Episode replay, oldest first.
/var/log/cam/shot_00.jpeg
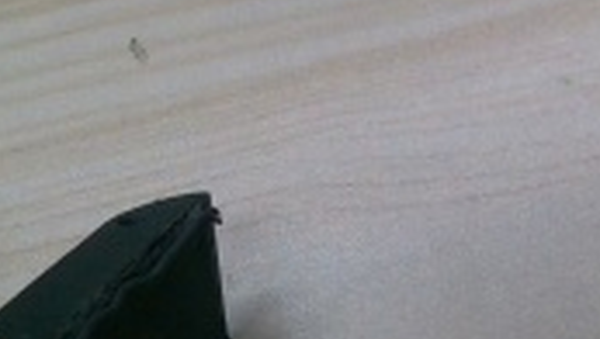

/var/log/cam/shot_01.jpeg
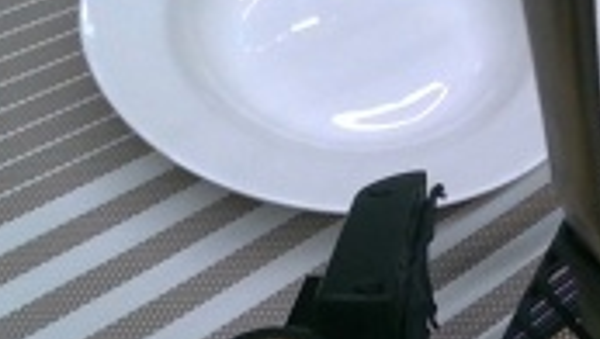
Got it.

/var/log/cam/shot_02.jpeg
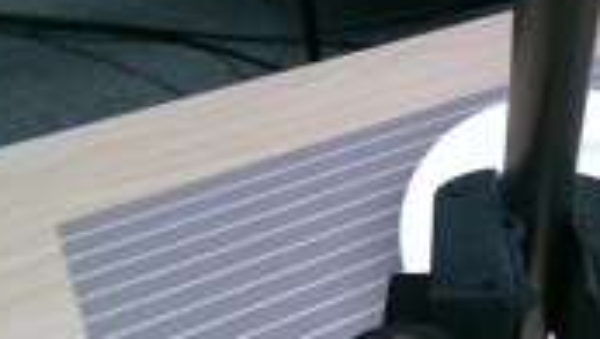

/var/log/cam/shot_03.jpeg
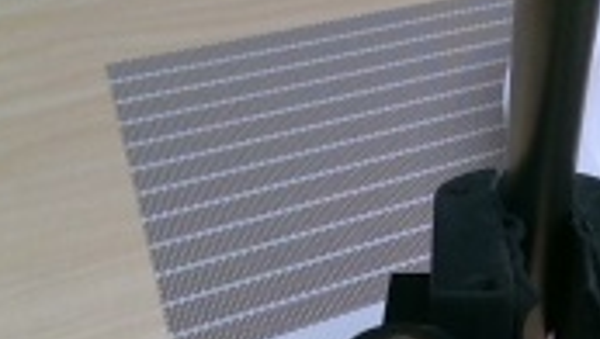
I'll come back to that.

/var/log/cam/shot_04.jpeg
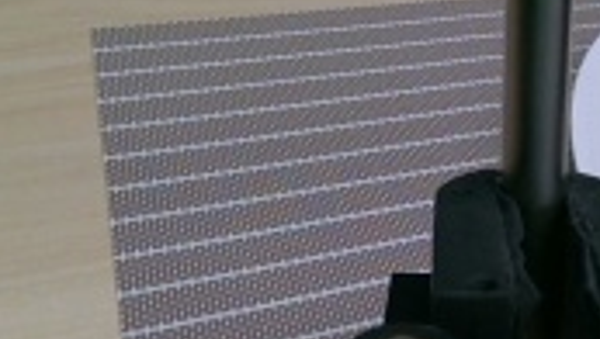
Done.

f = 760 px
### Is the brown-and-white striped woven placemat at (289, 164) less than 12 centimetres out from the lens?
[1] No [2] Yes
1

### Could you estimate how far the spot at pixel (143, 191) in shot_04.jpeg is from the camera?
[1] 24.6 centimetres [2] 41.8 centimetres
1

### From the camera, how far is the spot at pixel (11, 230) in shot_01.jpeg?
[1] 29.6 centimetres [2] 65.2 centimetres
1

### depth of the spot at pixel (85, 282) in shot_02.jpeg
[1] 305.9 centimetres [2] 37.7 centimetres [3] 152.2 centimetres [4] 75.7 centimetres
2

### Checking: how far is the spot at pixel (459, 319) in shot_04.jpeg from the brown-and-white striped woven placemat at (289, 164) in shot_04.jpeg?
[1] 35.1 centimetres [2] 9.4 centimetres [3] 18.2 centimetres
3

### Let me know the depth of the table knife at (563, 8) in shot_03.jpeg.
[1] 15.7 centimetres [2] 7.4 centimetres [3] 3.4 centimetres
2

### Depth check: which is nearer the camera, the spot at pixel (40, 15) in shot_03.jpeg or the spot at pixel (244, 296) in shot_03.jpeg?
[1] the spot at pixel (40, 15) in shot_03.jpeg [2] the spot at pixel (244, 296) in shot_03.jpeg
2

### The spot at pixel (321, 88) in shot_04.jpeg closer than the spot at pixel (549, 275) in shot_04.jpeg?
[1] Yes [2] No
2

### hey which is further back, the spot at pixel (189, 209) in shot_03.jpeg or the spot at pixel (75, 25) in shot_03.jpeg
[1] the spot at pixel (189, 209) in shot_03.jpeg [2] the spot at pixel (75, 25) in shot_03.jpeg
2

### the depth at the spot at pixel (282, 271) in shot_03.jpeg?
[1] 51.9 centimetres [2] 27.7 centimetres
2

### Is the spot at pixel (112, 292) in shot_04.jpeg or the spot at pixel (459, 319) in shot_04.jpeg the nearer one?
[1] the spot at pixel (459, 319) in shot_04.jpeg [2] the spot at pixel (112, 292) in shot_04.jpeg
1

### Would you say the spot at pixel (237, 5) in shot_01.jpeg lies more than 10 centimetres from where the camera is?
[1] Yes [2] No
1

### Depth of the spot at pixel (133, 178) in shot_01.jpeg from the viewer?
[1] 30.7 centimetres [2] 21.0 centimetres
1

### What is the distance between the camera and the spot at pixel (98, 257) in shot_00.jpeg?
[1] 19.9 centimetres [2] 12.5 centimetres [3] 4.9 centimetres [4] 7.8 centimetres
4

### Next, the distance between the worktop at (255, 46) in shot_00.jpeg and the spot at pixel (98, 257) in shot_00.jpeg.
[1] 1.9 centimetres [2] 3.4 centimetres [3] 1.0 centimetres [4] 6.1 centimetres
4

